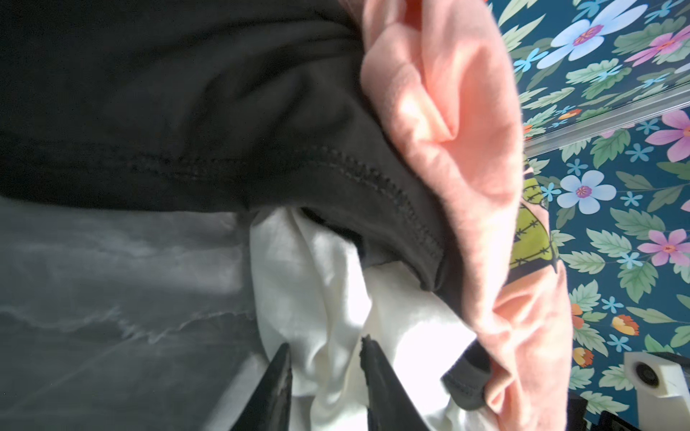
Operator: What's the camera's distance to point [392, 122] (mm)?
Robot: Close to 86 mm.
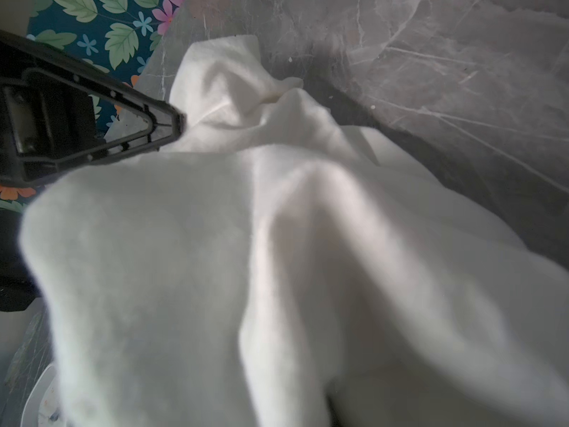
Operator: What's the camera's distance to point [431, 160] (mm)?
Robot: Close to 155 mm.
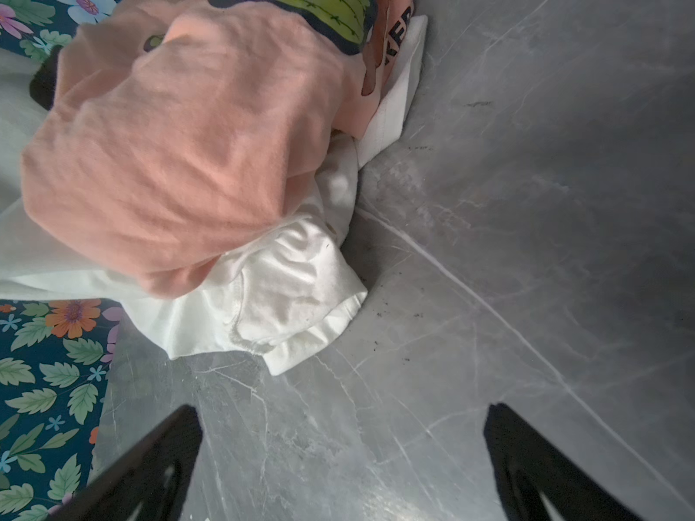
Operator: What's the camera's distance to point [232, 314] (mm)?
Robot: Close to 208 mm.
